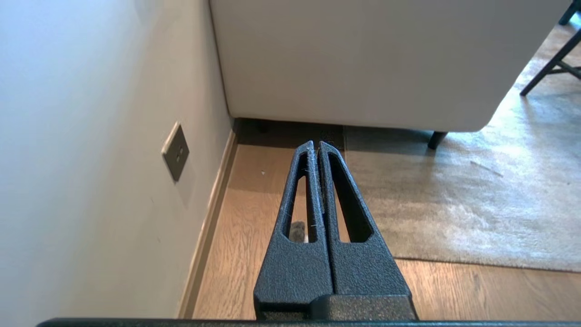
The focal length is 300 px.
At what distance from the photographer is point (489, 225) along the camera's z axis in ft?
2.978

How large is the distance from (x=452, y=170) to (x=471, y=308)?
0.468 metres

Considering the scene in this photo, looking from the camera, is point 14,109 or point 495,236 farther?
point 495,236

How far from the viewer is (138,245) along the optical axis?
0.476 m

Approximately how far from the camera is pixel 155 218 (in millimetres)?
530

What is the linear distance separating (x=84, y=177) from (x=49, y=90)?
104 mm

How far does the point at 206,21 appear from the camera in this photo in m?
0.714

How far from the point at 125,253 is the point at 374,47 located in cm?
72.5

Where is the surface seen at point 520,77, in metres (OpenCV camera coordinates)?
(1.158, -0.463, 1.473)

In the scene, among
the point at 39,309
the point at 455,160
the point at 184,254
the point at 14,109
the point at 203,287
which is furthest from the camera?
the point at 455,160

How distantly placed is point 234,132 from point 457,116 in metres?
0.739

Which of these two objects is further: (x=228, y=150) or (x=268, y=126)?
(x=268, y=126)

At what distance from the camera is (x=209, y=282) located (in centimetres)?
77.9

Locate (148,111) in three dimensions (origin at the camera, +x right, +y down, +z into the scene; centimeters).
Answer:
(-22.8, -9.4, 47.6)

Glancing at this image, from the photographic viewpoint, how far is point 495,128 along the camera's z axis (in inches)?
47.56

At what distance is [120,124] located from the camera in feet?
1.319

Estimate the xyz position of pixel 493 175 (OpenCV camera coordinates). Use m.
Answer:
(0.716, 0.023, 1.038)

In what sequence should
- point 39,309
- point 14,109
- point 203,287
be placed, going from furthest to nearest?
point 203,287 → point 39,309 → point 14,109

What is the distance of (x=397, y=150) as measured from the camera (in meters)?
1.105

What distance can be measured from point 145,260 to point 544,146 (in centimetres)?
142.1

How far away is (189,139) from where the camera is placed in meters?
0.660

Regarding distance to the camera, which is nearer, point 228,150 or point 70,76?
point 70,76

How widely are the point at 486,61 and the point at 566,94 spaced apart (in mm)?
988
